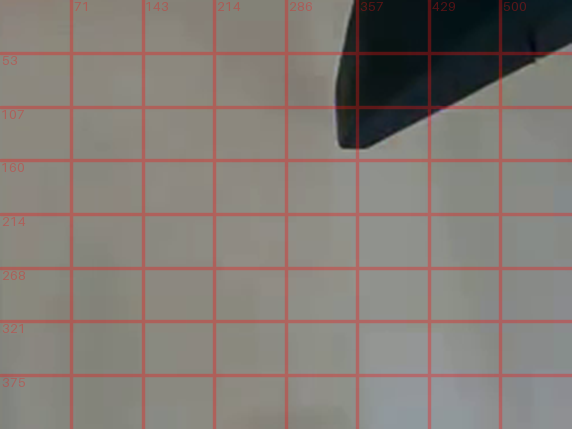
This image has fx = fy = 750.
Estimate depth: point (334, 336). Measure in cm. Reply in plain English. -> I'd say 29.2 cm.
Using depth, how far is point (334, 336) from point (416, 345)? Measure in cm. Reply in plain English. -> Straight line: 3.2 cm.
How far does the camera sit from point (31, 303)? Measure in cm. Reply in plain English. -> Depth: 28.3 cm.
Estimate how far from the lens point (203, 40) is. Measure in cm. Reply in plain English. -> Around 31.9 cm.
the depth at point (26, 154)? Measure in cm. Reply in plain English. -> Roughly 29.8 cm from the viewpoint.
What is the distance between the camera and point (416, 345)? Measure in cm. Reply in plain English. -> Roughly 29.5 cm from the viewpoint.
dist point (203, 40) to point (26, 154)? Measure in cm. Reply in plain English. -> Estimated: 8.9 cm.
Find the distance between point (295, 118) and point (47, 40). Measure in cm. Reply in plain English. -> Roughly 11.2 cm.
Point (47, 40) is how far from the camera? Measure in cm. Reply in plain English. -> Maybe 31.2 cm.
